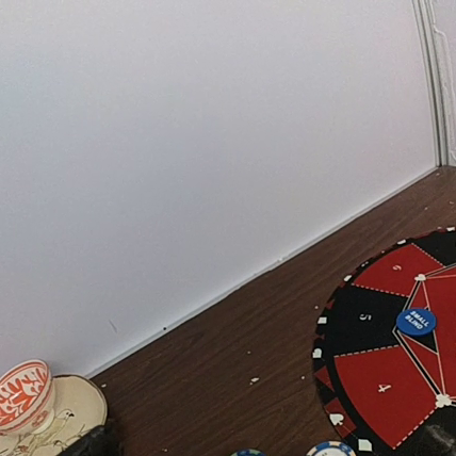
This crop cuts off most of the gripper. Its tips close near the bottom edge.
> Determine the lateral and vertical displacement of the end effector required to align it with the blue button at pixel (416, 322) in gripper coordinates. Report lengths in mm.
right 176, down 135
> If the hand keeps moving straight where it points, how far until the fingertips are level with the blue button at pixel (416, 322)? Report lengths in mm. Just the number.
271
